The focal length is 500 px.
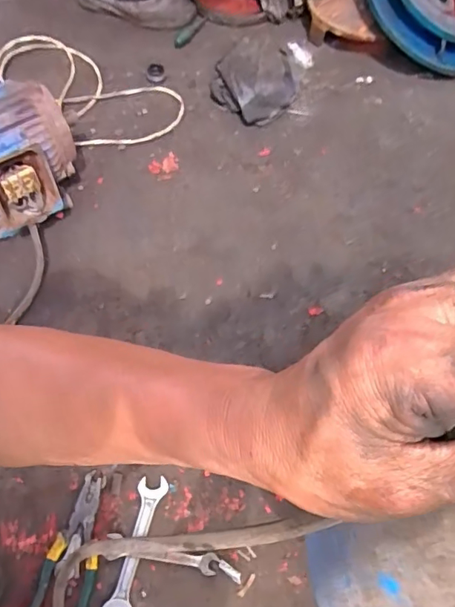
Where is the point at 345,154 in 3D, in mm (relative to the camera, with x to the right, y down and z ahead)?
(223, -265, 1083)

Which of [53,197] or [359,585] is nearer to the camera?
[359,585]

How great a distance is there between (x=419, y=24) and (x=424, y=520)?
1161 mm

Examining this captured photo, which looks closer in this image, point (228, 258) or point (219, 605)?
point (219, 605)

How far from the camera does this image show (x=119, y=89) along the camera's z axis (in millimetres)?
1140

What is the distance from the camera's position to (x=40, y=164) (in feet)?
2.735

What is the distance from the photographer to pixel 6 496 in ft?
2.069

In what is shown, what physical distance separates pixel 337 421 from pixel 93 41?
1.239m

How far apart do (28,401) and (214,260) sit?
0.632 meters

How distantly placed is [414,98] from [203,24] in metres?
0.486

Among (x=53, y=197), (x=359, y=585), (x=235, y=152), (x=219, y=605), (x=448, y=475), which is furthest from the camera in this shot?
(x=235, y=152)

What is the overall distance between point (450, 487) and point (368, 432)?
0.031 m

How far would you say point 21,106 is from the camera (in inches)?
32.78

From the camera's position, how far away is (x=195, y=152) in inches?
40.50

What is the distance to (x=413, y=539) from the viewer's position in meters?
0.296

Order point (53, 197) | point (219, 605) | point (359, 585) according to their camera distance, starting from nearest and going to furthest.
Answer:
point (359, 585) → point (219, 605) → point (53, 197)

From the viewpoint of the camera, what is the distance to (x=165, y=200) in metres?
0.958

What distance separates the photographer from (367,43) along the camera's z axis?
1219mm

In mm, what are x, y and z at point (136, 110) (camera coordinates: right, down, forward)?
(-189, -363, 1097)

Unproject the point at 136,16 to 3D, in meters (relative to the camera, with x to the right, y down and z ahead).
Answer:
(-0.205, -0.587, 1.220)

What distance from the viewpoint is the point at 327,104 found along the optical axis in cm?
115.6

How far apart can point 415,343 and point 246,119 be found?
100.0cm
